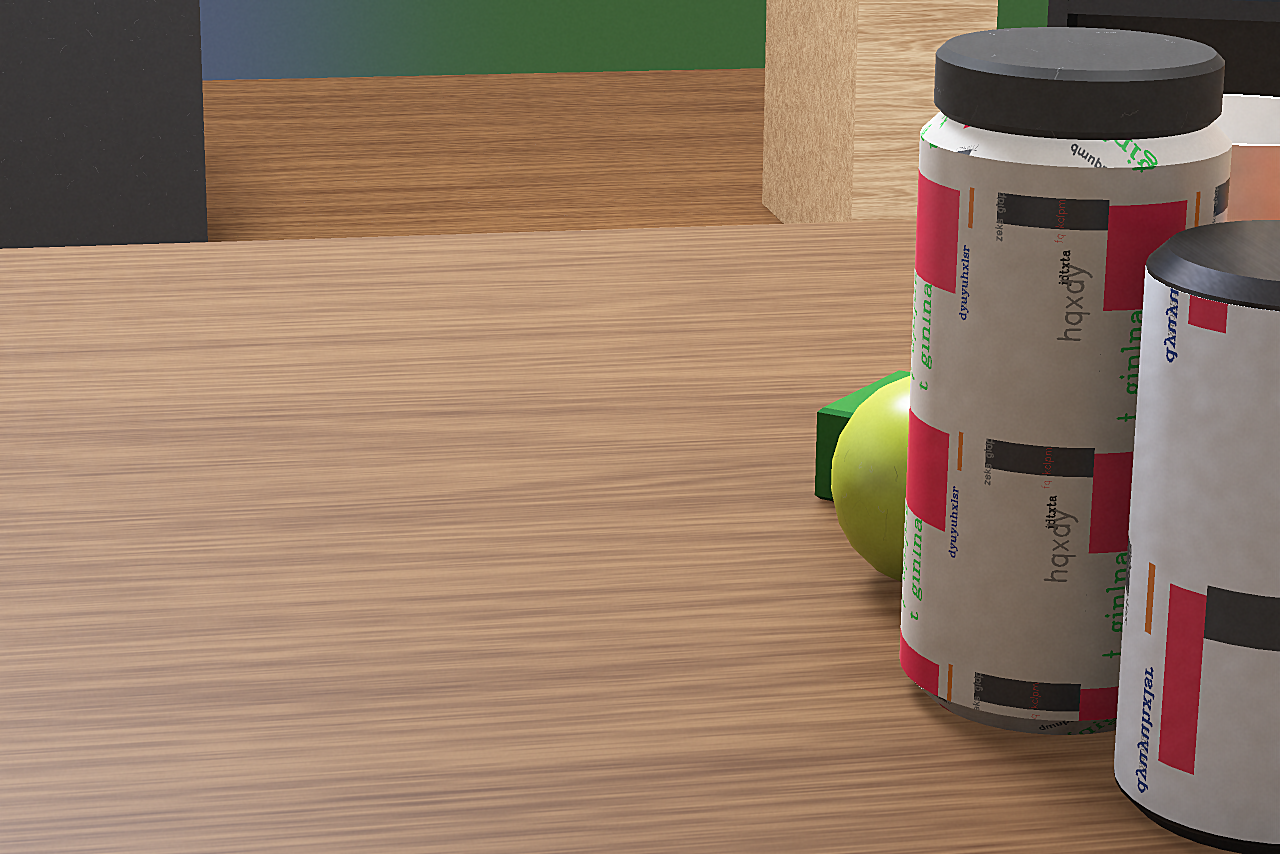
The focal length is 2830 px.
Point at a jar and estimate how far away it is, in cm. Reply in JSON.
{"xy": [1040, 354], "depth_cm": 61.5}
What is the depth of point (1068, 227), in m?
0.606
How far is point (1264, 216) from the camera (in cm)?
85.6
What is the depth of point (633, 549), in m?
0.766
